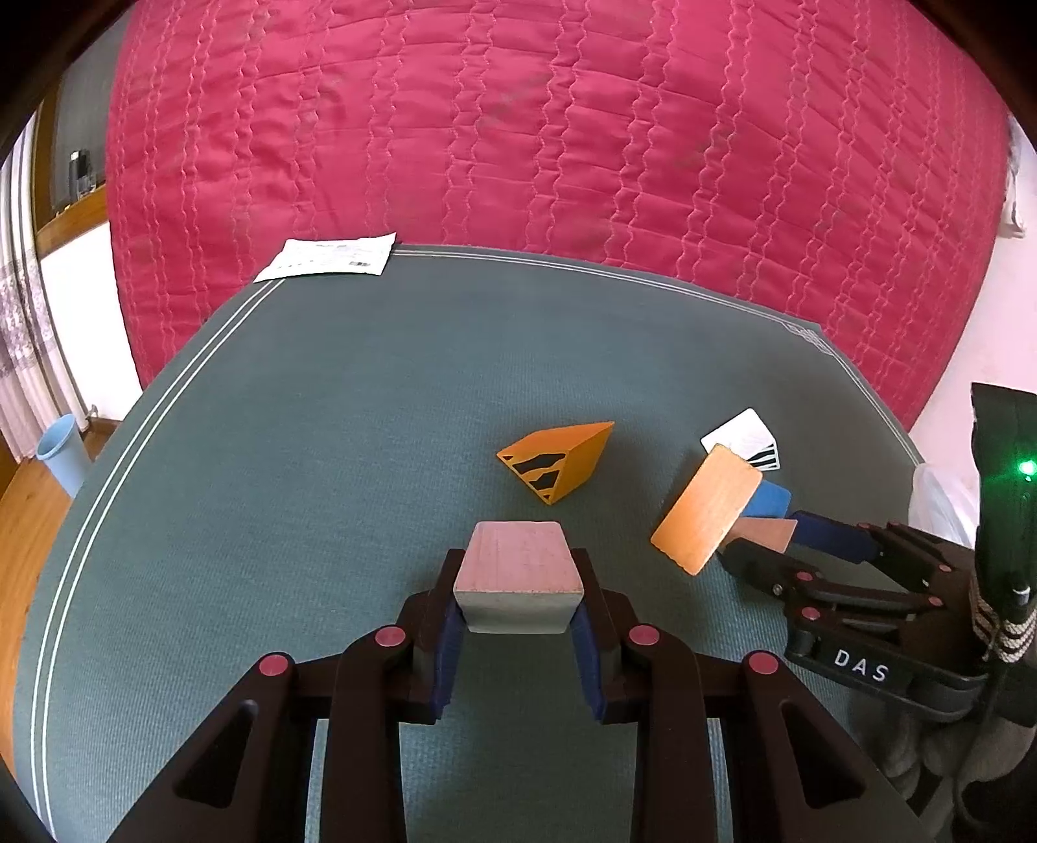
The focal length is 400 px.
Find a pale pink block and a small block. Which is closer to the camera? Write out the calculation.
Pale pink block: at (516, 583), depth ~ 9.8 cm
Small block: at (725, 481), depth ~ 17.2 cm
Comparison: 9.8 < 17.2
Closer to the camera: pale pink block
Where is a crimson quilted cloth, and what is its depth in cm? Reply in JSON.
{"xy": [750, 189], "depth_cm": 36.6}
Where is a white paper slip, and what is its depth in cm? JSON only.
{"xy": [365, 255], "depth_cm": 37.1}
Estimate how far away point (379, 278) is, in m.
0.347
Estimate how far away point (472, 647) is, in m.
0.138
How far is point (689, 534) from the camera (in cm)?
17.5
